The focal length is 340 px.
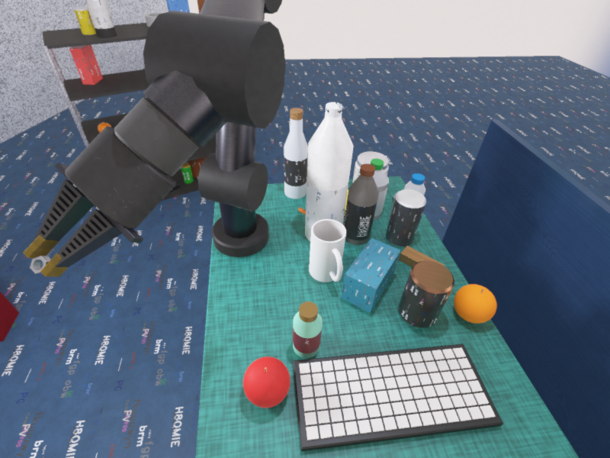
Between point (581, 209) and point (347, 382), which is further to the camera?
point (581, 209)

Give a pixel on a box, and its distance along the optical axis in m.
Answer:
(370,275), 0.637 m

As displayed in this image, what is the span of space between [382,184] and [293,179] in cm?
22.9

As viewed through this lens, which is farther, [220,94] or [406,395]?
[406,395]

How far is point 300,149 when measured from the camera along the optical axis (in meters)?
0.832

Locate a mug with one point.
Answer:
[327,250]

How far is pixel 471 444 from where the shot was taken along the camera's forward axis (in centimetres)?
49.8

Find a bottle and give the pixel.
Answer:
(361,206)

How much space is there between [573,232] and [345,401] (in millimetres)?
608

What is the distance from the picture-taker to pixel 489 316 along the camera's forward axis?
61.5 cm

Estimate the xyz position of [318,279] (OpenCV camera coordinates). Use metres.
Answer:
(0.028, 0.105, 0.715)

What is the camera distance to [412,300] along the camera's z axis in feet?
1.987

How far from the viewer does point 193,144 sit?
13.56 inches

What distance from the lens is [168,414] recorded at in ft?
4.264

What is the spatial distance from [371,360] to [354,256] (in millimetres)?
256

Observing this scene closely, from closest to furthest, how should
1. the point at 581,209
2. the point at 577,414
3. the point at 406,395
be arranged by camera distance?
the point at 406,395
the point at 581,209
the point at 577,414

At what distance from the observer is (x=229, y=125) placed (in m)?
0.618

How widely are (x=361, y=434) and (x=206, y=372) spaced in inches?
10.26

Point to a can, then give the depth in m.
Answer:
(425, 293), 0.575 m

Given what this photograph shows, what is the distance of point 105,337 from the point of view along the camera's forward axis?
5.022ft

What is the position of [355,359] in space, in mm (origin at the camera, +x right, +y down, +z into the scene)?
(85, 217, 575)
